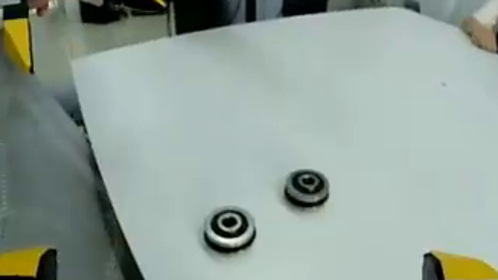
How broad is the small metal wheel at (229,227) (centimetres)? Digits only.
4.1
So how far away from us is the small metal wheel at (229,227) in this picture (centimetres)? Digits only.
24.6
